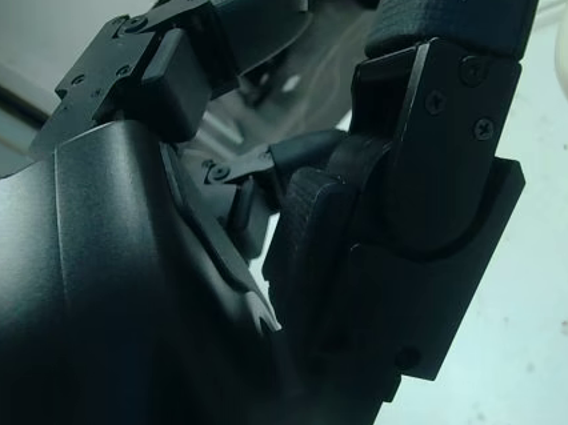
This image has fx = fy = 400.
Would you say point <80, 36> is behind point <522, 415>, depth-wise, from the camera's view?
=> Yes
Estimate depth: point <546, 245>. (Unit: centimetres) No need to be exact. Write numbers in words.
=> Twenty-three centimetres
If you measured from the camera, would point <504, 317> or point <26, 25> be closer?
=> Point <504, 317>
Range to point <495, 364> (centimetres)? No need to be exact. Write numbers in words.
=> Twenty-two centimetres
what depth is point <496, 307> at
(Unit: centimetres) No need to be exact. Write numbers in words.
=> Twenty-four centimetres
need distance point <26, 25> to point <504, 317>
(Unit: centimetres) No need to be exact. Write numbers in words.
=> Four hundred fifty-one centimetres
